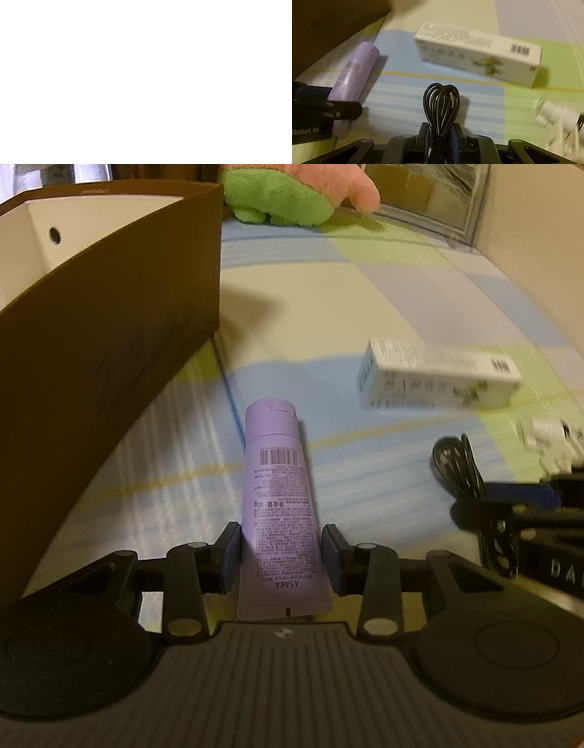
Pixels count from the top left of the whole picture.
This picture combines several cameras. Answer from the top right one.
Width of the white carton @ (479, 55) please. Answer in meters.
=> 0.043 m
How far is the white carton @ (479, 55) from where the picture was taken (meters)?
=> 0.175 m
